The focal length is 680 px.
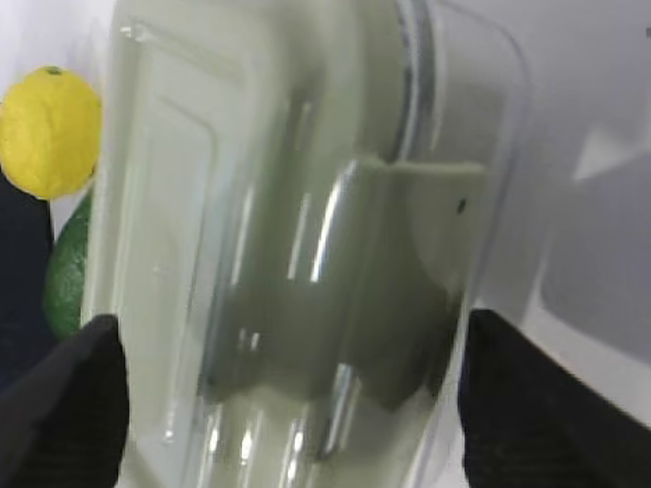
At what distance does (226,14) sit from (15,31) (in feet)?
1.45

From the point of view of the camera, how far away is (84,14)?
361 mm

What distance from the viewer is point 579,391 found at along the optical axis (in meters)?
0.09

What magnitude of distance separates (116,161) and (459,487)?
0.11m

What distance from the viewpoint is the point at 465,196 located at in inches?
4.06

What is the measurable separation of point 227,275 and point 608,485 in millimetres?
61

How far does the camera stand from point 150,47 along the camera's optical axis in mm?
139

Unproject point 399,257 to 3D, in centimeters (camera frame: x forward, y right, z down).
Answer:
(10.1, 1.1, 0.2)

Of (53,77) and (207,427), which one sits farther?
(53,77)

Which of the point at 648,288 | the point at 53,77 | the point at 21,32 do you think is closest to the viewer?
the point at 648,288

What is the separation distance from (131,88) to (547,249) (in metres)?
0.10

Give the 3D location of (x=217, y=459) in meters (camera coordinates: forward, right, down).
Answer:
(0.121, -0.019, 0.038)

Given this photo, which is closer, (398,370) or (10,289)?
(398,370)

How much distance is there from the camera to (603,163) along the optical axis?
5.12 inches

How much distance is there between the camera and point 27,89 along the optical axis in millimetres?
313

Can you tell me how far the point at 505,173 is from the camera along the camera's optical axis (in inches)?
5.82

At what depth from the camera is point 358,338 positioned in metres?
0.10

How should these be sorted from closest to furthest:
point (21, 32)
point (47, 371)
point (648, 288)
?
point (47, 371) < point (648, 288) < point (21, 32)

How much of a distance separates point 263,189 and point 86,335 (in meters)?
0.04

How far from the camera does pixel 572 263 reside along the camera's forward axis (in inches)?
5.36

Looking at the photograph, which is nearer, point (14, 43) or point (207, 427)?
point (207, 427)

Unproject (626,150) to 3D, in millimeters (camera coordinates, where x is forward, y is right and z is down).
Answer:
(126, 54, -17)

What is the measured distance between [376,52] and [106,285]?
0.10 meters
